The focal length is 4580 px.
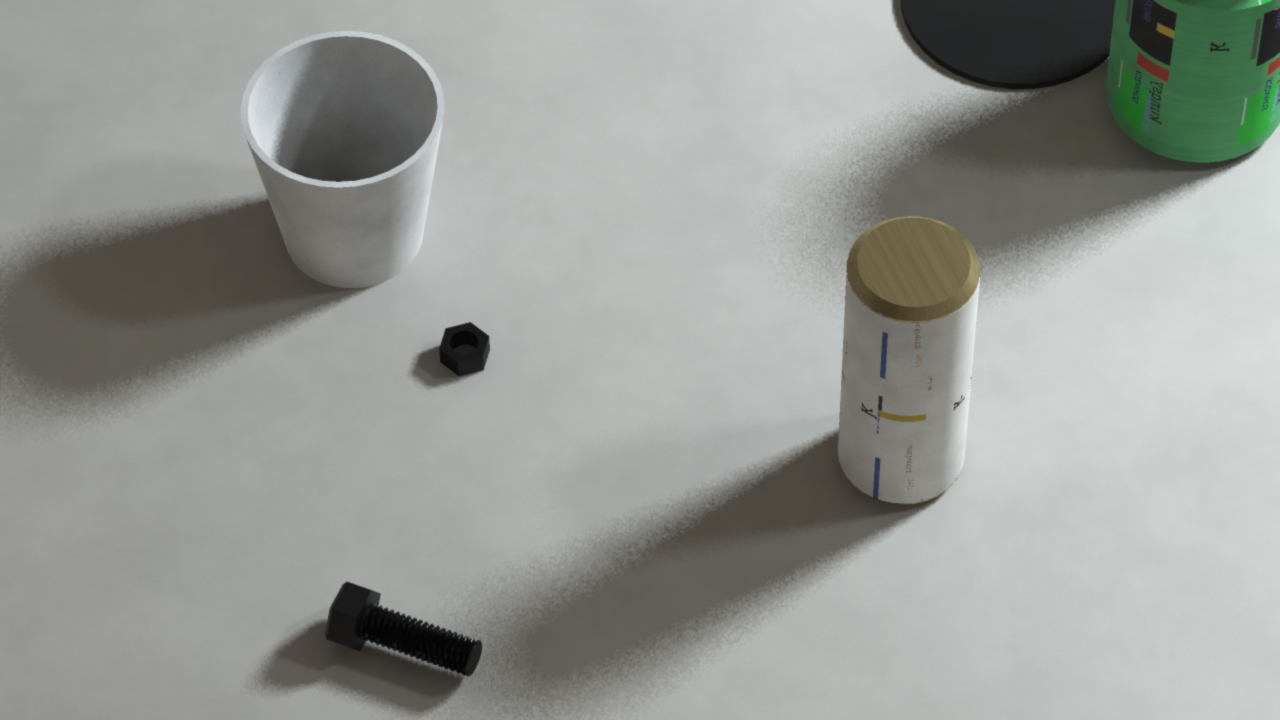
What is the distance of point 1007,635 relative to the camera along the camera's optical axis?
187.0cm

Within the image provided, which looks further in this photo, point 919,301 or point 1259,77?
point 1259,77

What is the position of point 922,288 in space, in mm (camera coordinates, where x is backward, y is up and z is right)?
(-1808, 28, 112)

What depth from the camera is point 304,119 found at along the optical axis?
1.977 m

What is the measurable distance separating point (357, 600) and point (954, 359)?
0.853 feet

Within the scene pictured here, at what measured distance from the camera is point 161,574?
1891 mm

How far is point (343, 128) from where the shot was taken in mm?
1989

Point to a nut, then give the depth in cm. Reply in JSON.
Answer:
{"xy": [464, 338], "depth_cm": 195.7}

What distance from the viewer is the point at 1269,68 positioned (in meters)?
1.973

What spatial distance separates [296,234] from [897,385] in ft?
0.926

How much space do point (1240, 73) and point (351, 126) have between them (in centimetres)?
38.4

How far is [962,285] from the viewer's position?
5.934 feet

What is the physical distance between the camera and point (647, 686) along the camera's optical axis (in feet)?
6.090

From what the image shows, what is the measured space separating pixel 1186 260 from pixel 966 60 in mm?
143

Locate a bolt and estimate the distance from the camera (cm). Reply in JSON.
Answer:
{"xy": [397, 631], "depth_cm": 185.2}

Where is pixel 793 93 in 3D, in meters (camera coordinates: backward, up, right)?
(-2.044, 0.119, 0.069)

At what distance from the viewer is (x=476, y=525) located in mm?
1904

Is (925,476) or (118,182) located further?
(118,182)
